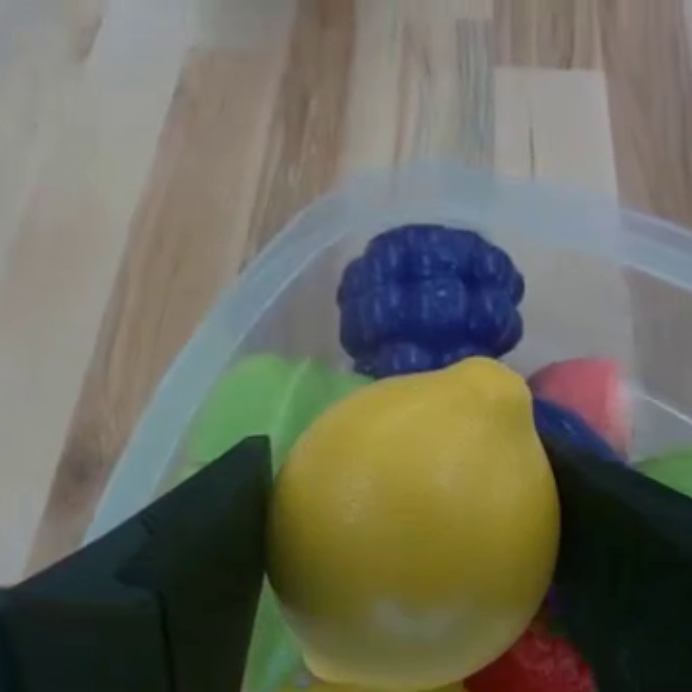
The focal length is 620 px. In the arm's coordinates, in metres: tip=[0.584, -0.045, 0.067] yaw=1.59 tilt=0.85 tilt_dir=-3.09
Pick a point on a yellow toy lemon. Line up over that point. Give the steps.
Yellow toy lemon: pixel (414, 496)
Where the gripper would land: (403, 454)
Gap right in the image ≈ 0.000 m
Gap up in the image ≈ -0.014 m
Image right, in the arm's axes = (cos(yaw), sin(yaw)) = (cos(1.59), sin(1.59)) = (-0.019, 1.000)
Image up, in the arm's axes = (-sin(yaw), cos(yaw)) = (-1.000, -0.019)
Move = gap right × image right + gap up × image up = 0.000 × (-0.019, 1.000) + (-0.014) × (-1.000, -0.019) = (0.014, 0.000) m
Target = tip + move = (0.584, -0.045) + (0.014, 0.000) = (0.598, -0.045) m
Length of the move = √(0.014² + 0.000²) = 0.014 m
Already lined up (within 0.02 m)? 0.014 < 0.02, so yes
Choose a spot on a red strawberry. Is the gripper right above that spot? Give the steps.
Red strawberry: pixel (543, 666)
Where the gripper would land: (403, 454)
Gap right in the image ≈ 0.029 m
Gap up in the image ≈ -0.034 m
Image right, in the arm's axes = (cos(yaw), sin(yaw)) = (cos(1.59), sin(1.59)) = (-0.019, 1.000)
Image up, in the arm's axes = (-sin(yaw), cos(yaw)) = (-1.000, -0.019)
Move = gap right × image right + gap up × image up = 0.029 × (-0.019, 1.000) + (-0.034) × (-1.000, -0.019) = (0.033, 0.030) m
Target = tip + move = (0.584, -0.045) + (0.033, 0.030) = (0.617, -0.015) m
Length of the move = √(0.033² + 0.030²) = 0.045 m
Lined up (within 0.02 m)? 0.045 ≥ 0.02, so no
